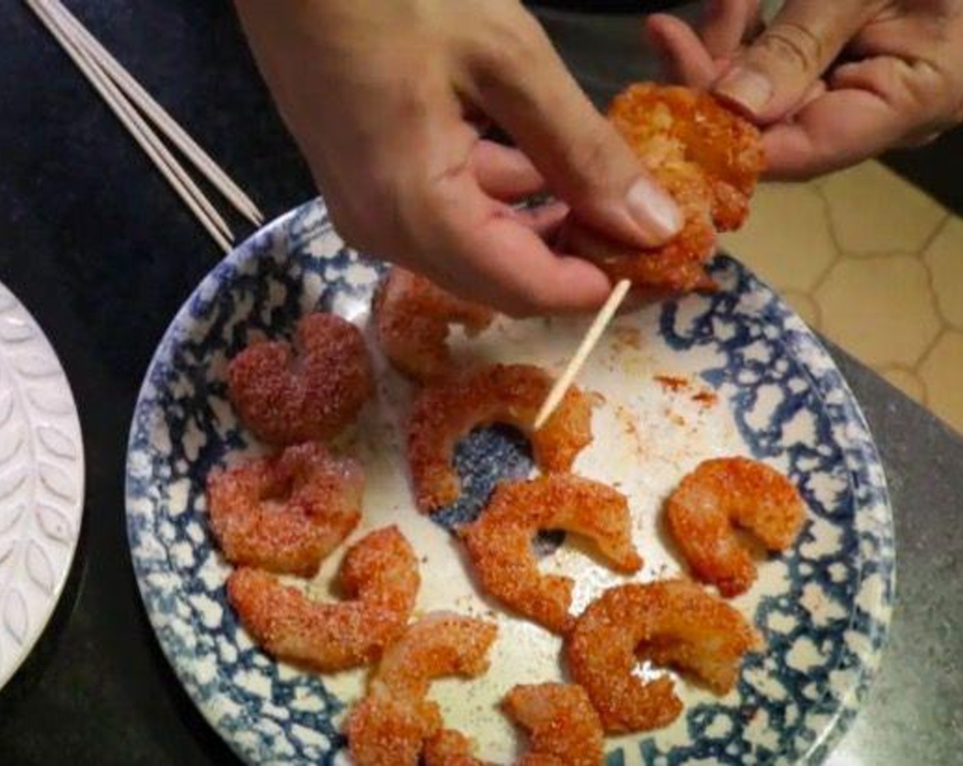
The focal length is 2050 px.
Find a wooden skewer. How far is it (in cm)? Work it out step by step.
Pixel: (583, 351)
Edges: (535, 428), (626, 280)
Apparent span = sqrt((626 - 535)^2 + (428 - 280)^2) = 174 px
Real span: about 5.0 cm
Depth = focal length * real span / apparent span = 2050 * 5.0 / 174 = 58.9 cm
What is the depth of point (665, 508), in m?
0.662
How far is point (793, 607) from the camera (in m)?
0.641
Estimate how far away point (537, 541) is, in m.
0.653
